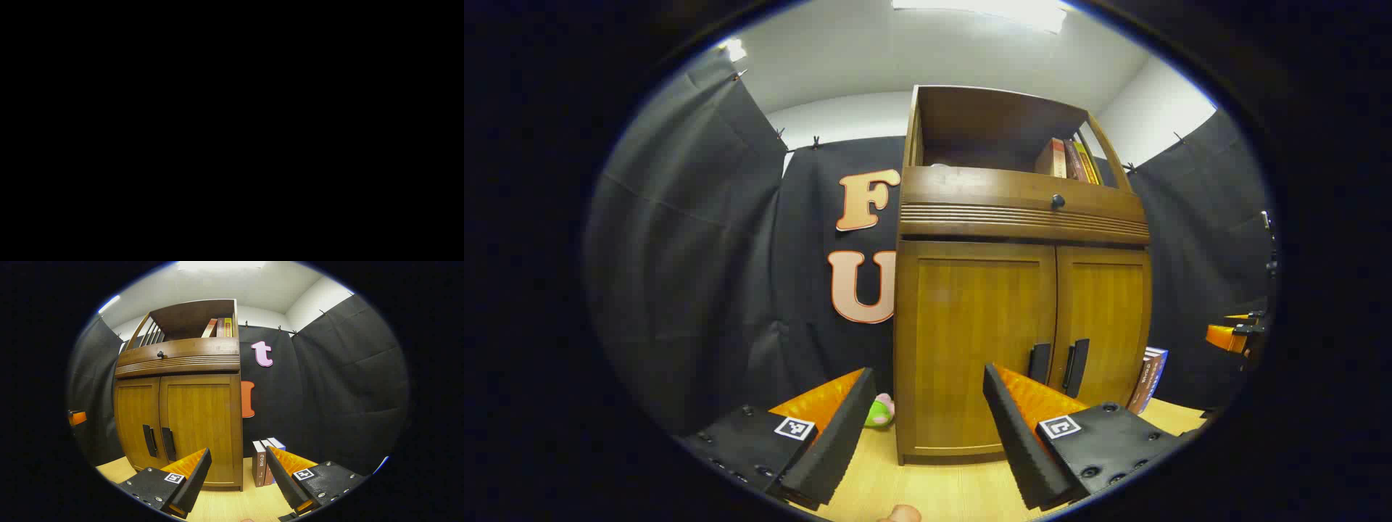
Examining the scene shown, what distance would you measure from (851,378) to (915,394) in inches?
11.18

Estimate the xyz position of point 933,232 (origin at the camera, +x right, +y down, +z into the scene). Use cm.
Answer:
(1.2, -6.1, 38.2)

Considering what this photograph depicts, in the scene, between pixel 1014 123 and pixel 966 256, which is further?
pixel 1014 123

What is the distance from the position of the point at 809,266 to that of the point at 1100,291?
1042 mm

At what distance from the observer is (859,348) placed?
2.977 ft

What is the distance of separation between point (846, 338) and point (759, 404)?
53.0 cm

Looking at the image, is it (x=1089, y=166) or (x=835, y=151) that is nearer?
(x=1089, y=166)

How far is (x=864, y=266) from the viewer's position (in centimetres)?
93.5

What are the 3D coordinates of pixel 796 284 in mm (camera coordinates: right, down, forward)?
(-554, 101, 872)

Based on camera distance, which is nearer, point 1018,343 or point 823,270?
point 1018,343

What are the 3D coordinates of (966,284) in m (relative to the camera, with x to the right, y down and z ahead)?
(0.066, 0.039, 0.375)

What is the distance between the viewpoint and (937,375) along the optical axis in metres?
0.35

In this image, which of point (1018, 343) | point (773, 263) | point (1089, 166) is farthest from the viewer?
point (773, 263)

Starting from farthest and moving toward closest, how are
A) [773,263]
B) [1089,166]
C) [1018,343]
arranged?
[773,263]
[1089,166]
[1018,343]

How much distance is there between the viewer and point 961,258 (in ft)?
1.25

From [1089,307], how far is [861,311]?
0.81 meters

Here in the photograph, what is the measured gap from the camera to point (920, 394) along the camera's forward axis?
0.34 meters

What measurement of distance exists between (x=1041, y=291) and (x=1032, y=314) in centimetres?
5.2

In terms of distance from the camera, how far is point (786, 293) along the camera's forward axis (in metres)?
0.83

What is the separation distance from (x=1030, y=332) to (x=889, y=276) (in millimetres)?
661

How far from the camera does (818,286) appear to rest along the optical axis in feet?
3.02

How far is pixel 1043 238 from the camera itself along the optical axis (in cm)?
38.2

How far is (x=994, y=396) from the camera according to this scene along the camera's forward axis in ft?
0.36
